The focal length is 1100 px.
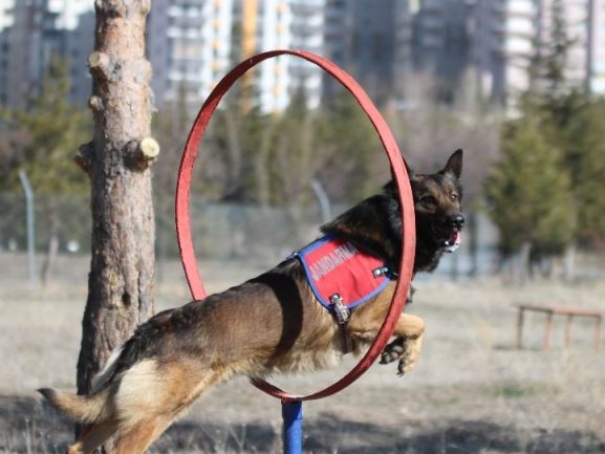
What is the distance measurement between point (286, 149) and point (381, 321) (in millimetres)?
45088

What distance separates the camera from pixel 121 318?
713 centimetres

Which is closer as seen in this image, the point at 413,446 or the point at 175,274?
the point at 413,446

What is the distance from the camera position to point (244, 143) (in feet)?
170

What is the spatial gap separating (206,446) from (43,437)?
5.13 ft

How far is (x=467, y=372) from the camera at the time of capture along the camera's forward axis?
52.7 ft

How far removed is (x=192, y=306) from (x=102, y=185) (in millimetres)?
1417

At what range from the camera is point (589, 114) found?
44510 millimetres

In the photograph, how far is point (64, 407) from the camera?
5959 millimetres

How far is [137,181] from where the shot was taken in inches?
281

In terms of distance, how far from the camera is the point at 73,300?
26.0 meters

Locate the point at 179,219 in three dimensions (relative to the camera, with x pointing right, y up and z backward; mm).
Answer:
(-787, 47, -7063)

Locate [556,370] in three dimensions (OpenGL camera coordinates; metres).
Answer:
(3.67, -2.08, -15.77)

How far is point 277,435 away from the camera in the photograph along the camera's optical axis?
37.4ft

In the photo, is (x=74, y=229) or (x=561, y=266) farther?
(x=561, y=266)

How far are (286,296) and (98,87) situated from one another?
2085mm

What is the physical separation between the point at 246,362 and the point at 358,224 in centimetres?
109

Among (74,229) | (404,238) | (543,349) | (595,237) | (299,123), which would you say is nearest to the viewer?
(404,238)

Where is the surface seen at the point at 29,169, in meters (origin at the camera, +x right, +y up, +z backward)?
(-8.41, 1.78, -34.09)

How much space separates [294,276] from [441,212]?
3.22 ft

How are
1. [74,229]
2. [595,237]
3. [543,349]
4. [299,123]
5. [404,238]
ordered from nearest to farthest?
[404,238]
[543,349]
[74,229]
[595,237]
[299,123]

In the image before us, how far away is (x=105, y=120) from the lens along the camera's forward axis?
7.23 metres

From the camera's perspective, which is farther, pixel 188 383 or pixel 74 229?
pixel 74 229
